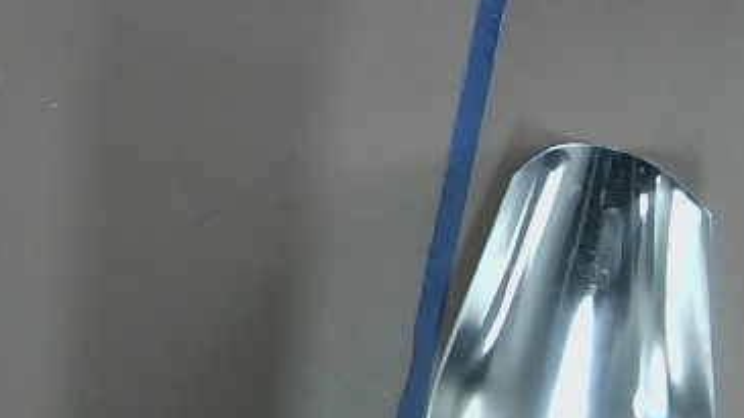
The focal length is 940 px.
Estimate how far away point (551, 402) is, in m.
0.333
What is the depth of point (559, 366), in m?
0.334
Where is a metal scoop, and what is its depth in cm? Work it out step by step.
Position in the image: (575, 370)
Opposite edges: (441, 363), (712, 363)
Size in pixels = 712 - 441 = 271 px
Actual size ≈ 9.6 cm
Distance from the camera = focal length · actual size / size in pixels = 940 · 9.6 / 271 = 33.3 cm
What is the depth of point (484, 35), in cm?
35.0
